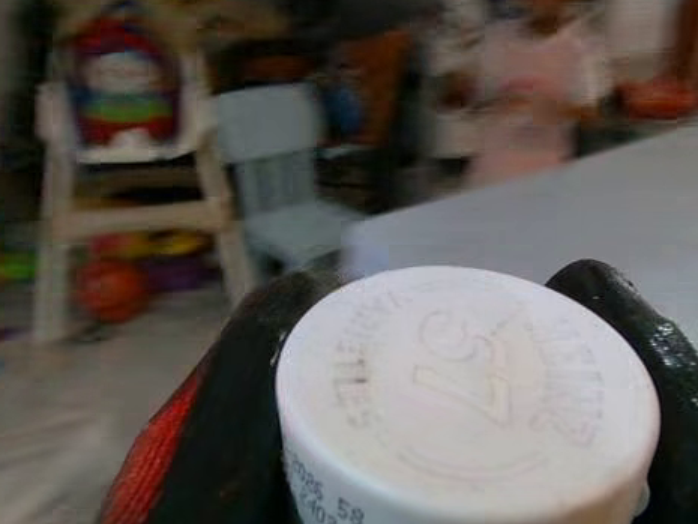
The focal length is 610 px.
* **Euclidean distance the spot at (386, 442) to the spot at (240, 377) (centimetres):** 1.7
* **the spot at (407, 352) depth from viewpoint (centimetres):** 6.4
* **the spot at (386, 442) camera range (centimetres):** 5.7
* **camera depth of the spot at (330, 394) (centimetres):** 6.0
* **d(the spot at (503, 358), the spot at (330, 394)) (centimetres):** 1.9
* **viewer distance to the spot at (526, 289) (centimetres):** 7.1
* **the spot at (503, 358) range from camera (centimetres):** 6.4
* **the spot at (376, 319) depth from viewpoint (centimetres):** 6.7
